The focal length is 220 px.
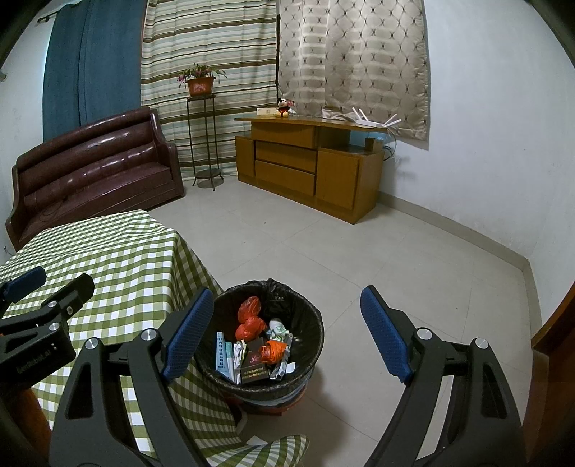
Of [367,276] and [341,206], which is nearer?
[367,276]

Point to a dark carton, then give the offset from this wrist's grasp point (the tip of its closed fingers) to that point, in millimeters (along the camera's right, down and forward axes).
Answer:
[255,366], offset (-57, 196, 200)

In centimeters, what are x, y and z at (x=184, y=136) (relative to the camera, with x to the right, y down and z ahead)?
(-105.3, -97.3, 191.6)

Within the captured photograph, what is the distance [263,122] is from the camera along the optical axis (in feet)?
5.050

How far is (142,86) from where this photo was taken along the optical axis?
5.023 ft

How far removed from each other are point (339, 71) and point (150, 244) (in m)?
1.748

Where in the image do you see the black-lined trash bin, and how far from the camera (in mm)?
(313, 323), 356 mm

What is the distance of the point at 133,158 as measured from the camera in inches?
63.71

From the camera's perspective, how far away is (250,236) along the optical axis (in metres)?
1.325

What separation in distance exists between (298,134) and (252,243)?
772mm

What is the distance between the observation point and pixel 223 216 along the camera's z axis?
1534 mm

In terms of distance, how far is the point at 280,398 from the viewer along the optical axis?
0.287 meters

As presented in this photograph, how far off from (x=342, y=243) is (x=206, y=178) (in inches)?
59.03

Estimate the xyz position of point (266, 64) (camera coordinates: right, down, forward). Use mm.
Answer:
(-220, -1671, 1731)

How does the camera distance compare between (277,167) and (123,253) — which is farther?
(277,167)

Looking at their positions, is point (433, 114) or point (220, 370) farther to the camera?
point (433, 114)

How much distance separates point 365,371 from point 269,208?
4.152 feet

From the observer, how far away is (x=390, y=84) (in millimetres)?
1174

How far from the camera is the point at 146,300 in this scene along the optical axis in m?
0.216
